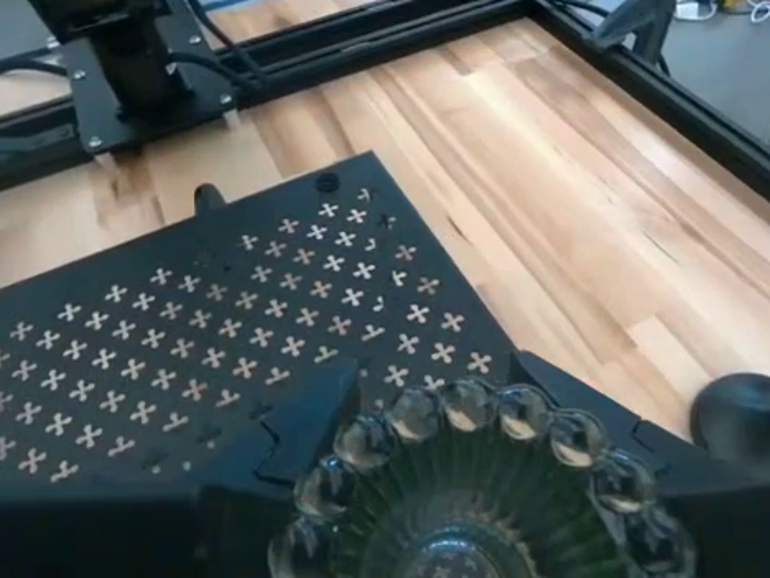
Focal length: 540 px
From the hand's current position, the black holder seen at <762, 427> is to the right.
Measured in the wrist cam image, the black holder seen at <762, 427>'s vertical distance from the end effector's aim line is 11cm down.
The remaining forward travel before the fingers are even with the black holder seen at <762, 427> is 13cm.
